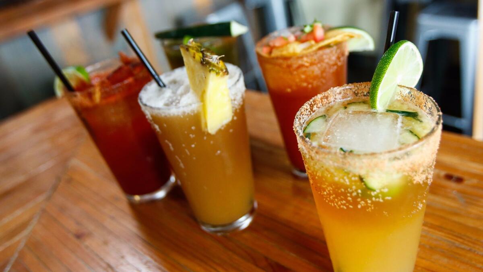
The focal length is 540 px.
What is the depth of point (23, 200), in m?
0.580
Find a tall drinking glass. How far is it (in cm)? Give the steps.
Location: (204, 150)
Opposite edges: (169, 72), (239, 229)
Size in the image = √((239 - 169)² + (229 - 72)²) = 172 px
Physical size ≈ 14.1 cm
Distance from the camera = focal length × physical size / size in the image = 540 × 14.1 / 172 = 44.3 cm
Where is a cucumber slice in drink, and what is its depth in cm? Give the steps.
Location: (205, 30)
Opposite edges: (154, 35), (247, 28)
Size in the image = √((247 - 154)² + (35 - 28)²) = 93 px
Physical size ≈ 8.9 cm
Distance from the camera = focal length × physical size / size in the image = 540 × 8.9 / 93 = 51.7 cm
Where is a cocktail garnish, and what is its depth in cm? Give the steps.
Location: (208, 84)
Opposite edges: (191, 39), (221, 125)
Size in the image = √((221 - 191)² + (125 - 39)²) = 91 px
Physical size ≈ 6.6 cm
Distance from the camera = focal length × physical size / size in the image = 540 × 6.6 / 91 = 39.2 cm
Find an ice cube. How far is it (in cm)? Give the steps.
Location: (363, 130)
Opposite edges: (325, 131), (400, 129)
Size in the image = √((400 - 325)² + (131 - 129)²) = 75 px
Physical size ≈ 4.8 cm
Distance from the camera = focal length × physical size / size in the image = 540 × 4.8 / 75 = 34.6 cm
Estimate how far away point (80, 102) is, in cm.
47.6
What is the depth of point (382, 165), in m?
0.321
